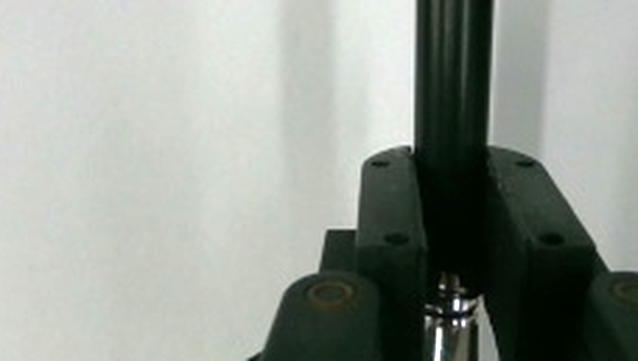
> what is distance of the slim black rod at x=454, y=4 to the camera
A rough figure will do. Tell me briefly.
Approximately 3in.
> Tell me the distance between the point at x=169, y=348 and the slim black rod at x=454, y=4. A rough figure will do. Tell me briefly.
Straight line: 6in.
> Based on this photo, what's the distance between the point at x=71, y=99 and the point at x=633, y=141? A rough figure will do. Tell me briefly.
Close to 6in.
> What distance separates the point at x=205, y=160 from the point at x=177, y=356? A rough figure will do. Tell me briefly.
About 2in.
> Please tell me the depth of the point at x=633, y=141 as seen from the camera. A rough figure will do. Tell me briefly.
About 6in from the camera.
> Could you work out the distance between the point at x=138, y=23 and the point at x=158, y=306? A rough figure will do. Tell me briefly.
About 3in, straight-line.
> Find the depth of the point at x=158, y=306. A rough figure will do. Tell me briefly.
7in, roughly.
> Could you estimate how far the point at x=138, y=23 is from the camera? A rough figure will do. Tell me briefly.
Approximately 6in.
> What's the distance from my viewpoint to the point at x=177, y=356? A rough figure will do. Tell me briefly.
Roughly 7in.
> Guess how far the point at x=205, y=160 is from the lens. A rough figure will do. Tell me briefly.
Around 7in.
